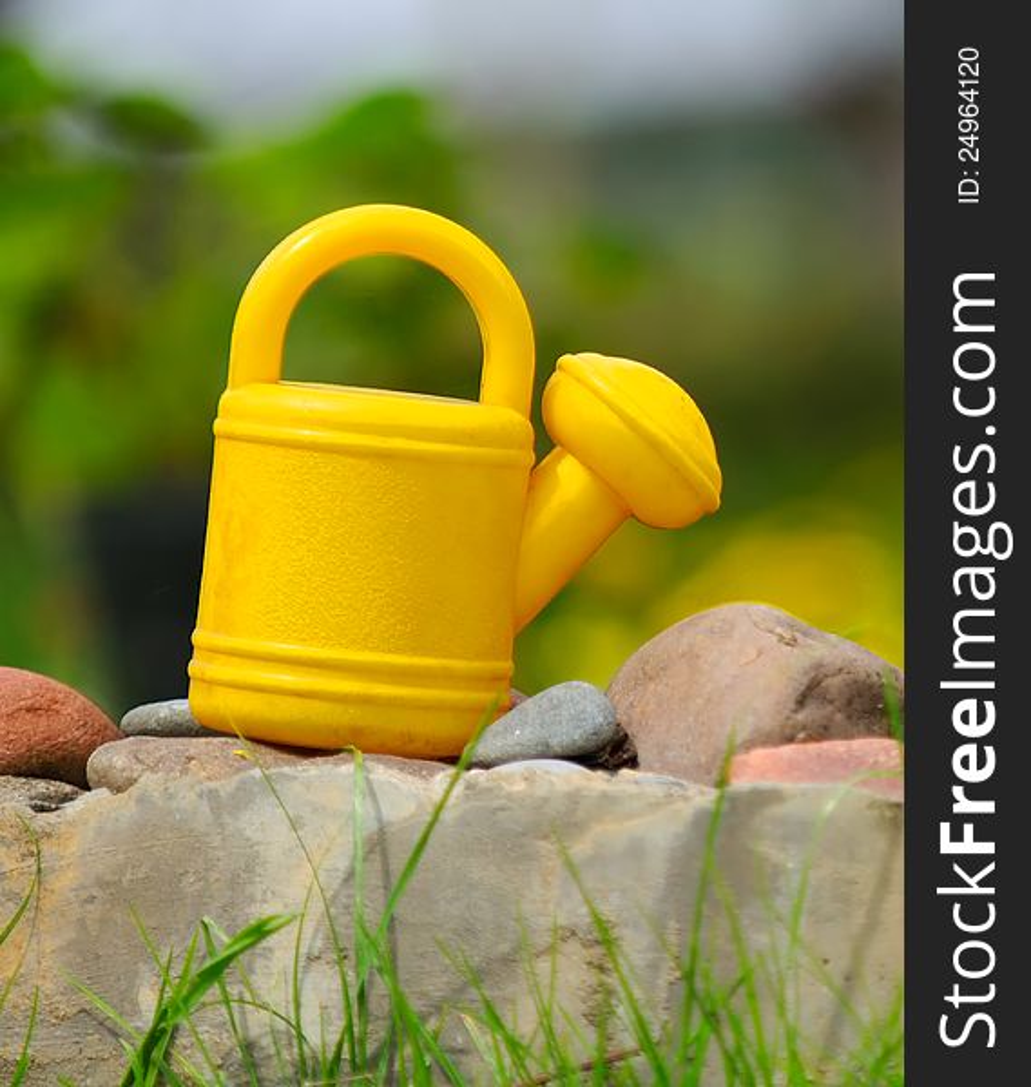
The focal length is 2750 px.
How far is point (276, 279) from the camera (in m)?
0.546
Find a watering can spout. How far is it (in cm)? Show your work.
Location: (609, 470)
Edges: (515, 625), (667, 379)
Span in pixels = √((667 - 515)² + (625 - 379)²) = 289 px
Real span ≈ 5.8 cm
Depth = focal length · real span / span in pixels = 2750 · 5.8 / 289 = 55.2 cm
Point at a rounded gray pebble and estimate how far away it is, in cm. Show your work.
Location: (551, 727)
Edges: (475, 750), (615, 711)
Span in pixels = √((615 - 475)² + (750 - 711)²) = 145 px
Real span ≈ 2.8 cm
Depth = focal length · real span / span in pixels = 2750 · 2.8 / 145 = 53.1 cm
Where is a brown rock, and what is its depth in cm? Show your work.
Location: (214, 761)
Edges: (87, 765), (443, 765)
Span in pixels = 443 - 87 = 356 px
Real span ≈ 6.9 cm
Depth = focal length · real span / span in pixels = 2750 · 6.9 / 356 = 53.3 cm
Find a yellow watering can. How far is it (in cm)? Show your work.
Location: (414, 509)
Edges: (212, 727), (566, 357)
Span in pixels = √((566 - 212)² + (727 - 357)²) = 512 px
Real span ≈ 10.0 cm
Depth = focal length · real span / span in pixels = 2750 · 10.0 / 512 = 53.7 cm
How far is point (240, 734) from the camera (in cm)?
53.3
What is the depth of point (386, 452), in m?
0.526
